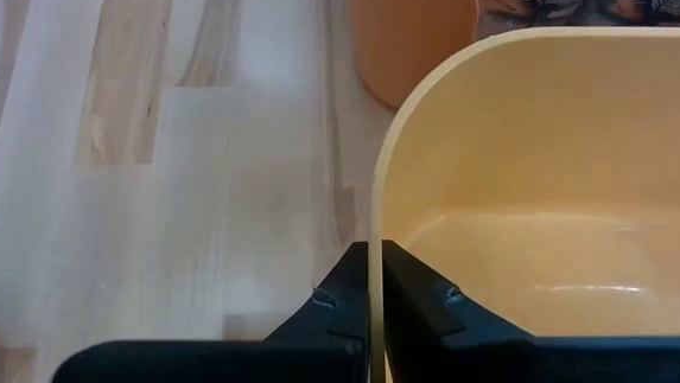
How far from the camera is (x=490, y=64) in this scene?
100mm

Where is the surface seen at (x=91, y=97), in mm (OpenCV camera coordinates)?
(-144, -54, 224)

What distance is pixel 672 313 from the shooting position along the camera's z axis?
18.9cm

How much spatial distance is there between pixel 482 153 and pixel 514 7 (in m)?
0.102

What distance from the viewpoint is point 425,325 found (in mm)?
63

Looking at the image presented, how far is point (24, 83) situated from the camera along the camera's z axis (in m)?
0.226

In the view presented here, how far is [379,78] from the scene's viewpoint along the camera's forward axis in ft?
0.666

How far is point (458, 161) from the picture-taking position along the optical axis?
14.4cm

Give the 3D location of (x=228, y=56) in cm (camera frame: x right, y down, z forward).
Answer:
(-6.7, -8.2, 23.5)

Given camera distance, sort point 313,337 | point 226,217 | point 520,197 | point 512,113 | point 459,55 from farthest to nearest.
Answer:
1. point 226,217
2. point 520,197
3. point 512,113
4. point 459,55
5. point 313,337

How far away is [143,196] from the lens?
20.7 cm

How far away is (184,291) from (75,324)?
0.054 meters

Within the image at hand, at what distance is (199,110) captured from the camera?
0.732ft

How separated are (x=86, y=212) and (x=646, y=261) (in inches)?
11.45

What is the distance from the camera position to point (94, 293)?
191 mm

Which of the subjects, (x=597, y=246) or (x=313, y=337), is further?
(x=597, y=246)

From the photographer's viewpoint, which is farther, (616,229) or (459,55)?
(616,229)

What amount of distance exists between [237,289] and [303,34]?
15.6cm

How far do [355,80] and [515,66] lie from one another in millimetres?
137

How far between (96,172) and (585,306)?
0.263 metres

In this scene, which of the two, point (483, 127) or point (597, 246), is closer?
point (483, 127)

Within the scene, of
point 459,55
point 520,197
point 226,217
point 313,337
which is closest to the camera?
point 313,337

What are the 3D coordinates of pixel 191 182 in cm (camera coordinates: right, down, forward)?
(-8.0, -0.5, 21.0)
